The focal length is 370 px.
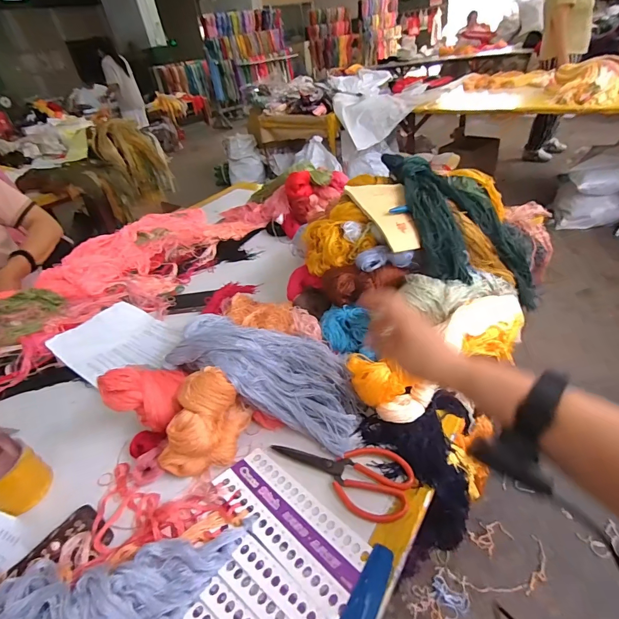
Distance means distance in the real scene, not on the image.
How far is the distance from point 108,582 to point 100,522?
0.120m

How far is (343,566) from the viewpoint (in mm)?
433

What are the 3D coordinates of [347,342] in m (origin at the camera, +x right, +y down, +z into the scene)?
(0.067, 0.059, 0.656)

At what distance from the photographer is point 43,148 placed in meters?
2.242

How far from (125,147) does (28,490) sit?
1976 mm

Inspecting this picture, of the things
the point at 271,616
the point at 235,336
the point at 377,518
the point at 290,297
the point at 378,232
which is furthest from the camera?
the point at 290,297

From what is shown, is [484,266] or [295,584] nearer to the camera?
[295,584]

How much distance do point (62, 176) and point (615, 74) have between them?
9.851 ft

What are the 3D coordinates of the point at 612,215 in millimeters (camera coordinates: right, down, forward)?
(1788, -553, 2198)

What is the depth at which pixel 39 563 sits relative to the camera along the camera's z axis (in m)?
0.451

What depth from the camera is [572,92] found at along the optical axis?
2.071 meters

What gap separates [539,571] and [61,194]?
7.828 feet

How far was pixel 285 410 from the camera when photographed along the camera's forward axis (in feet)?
1.838

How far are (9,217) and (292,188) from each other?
81.2cm

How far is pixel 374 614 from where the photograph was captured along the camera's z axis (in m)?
0.387

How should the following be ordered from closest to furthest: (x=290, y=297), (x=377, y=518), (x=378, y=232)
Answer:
1. (x=377, y=518)
2. (x=378, y=232)
3. (x=290, y=297)

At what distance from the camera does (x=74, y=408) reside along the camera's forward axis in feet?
2.276

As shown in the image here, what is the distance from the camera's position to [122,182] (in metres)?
2.034

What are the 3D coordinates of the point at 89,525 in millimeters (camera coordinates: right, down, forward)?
(-297, 292, 504)

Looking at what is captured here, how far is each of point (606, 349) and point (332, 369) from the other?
133.6 cm

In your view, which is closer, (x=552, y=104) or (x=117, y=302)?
(x=117, y=302)

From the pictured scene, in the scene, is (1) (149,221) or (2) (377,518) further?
(1) (149,221)

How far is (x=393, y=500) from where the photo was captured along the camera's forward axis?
1.589 feet
